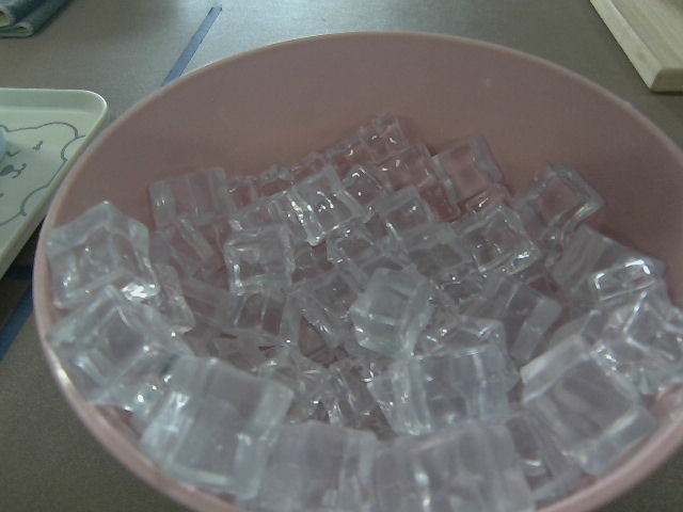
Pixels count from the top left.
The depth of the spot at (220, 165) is 8.8 in.
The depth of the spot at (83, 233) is 5.6 in.
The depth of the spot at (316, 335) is 7.8 in.
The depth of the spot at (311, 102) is 9.2 in.
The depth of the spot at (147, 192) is 7.7 in.
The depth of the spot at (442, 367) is 5.6 in.
